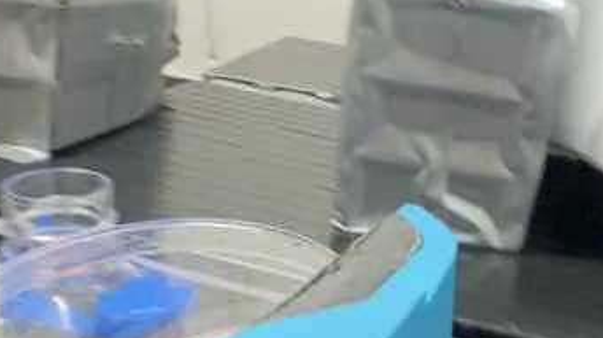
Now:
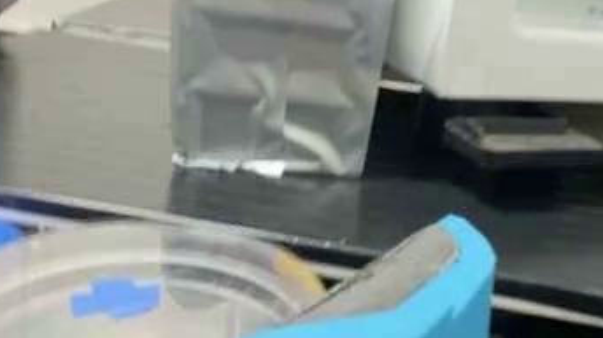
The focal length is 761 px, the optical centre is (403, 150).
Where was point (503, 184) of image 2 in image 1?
out of view
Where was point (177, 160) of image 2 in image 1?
[336, 223]
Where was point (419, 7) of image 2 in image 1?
[585, 80]
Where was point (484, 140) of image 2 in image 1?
out of view
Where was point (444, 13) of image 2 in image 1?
out of view
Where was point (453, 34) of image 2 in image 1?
out of view
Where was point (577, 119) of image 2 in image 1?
out of view
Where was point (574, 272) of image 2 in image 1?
out of view
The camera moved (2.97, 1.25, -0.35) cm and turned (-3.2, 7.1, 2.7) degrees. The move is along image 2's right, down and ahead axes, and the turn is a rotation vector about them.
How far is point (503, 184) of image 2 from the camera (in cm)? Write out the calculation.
Match in image 1: out of view, so can't triangulate
Depth: about 36.9 cm
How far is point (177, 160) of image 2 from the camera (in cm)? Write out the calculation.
Match in image 1: (336, 223)
Lens distortion: small
Corrected for the turn = (336, 223) rotated by (3.2, -7.1, -2.7) degrees = (242, 187)
Parallax in x = 242 - 177 = 65 px
Pixels from centre = 242 - 403 = -161 px
Depth = (focal length * move right - pixels from centre * move ahead) / parallax = (761 * 2.97 - (-161) * (-0.35)) / 65 = (2260.17 - 56.35) / 65 = 2203.82 / 65 = 33.9 cm
